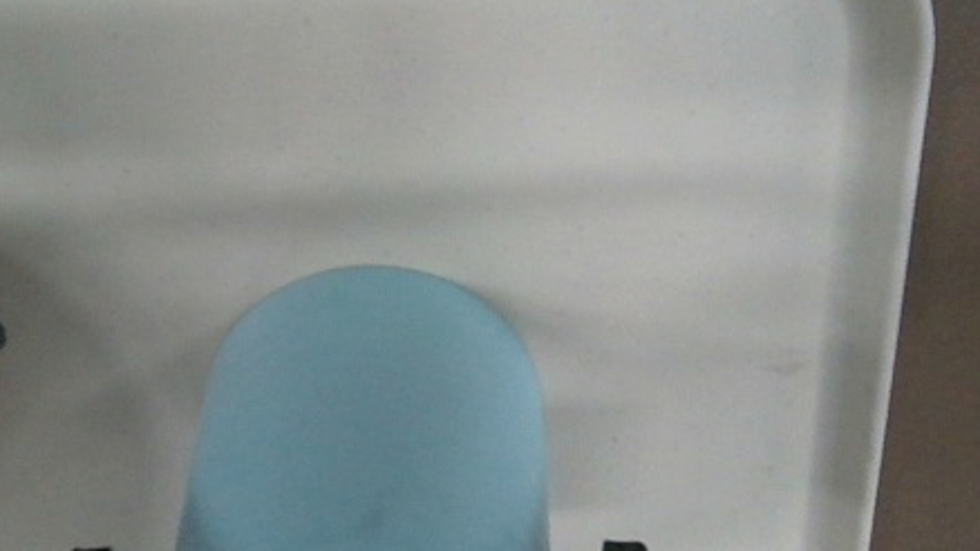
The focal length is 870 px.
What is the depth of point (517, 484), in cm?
13.9
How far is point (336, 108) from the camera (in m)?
0.170
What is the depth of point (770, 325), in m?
0.188
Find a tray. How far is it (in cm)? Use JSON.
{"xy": [858, 142], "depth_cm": 17.3}
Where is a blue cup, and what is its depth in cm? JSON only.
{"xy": [361, 509], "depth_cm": 11.9}
